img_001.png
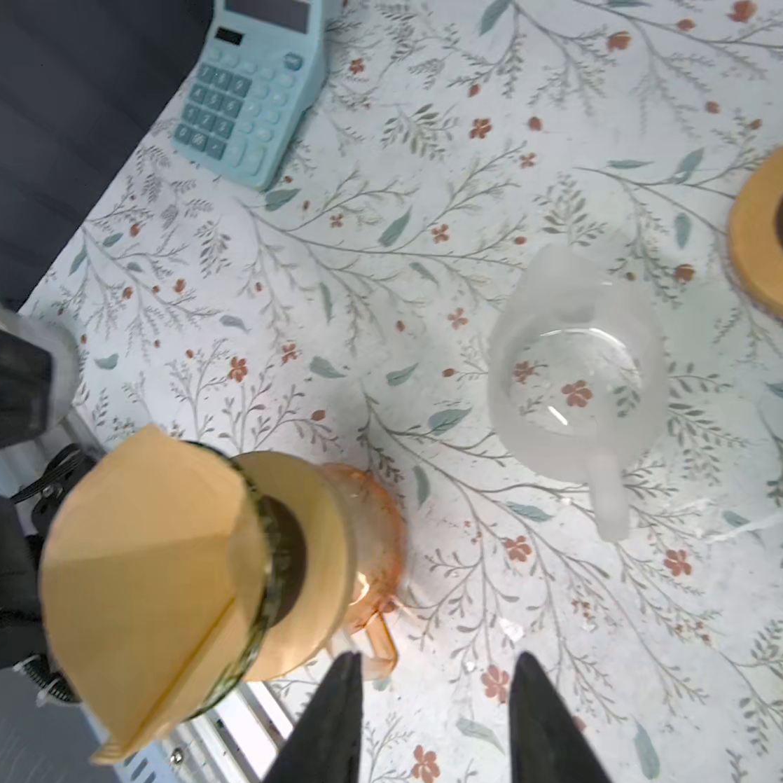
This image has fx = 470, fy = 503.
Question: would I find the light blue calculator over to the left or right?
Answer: Left.

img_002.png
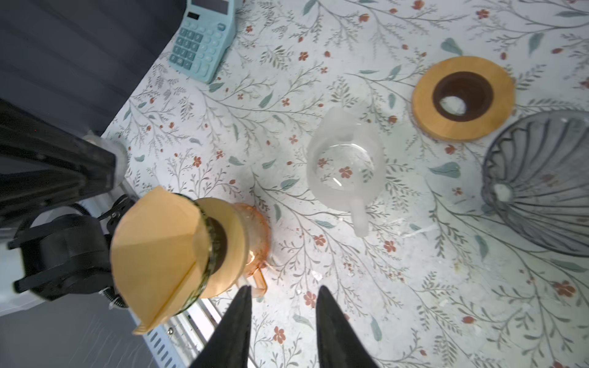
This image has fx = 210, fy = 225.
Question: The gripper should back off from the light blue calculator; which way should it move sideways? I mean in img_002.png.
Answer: Right.

